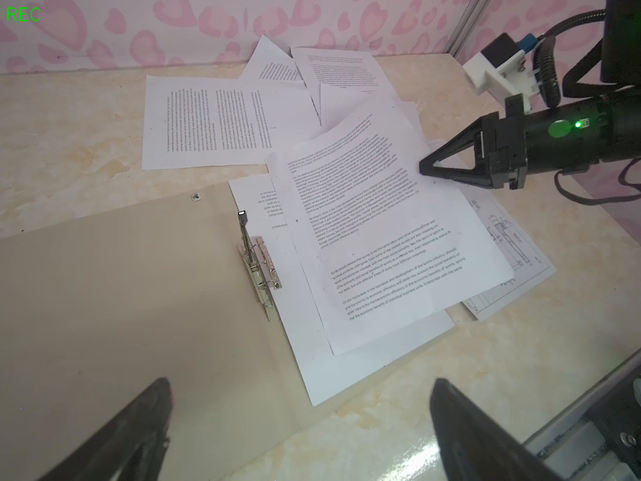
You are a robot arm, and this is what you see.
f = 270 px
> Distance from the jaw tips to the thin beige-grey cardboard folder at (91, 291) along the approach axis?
183 millimeters
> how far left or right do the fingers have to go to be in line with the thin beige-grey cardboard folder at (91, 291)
227 millimeters to the left
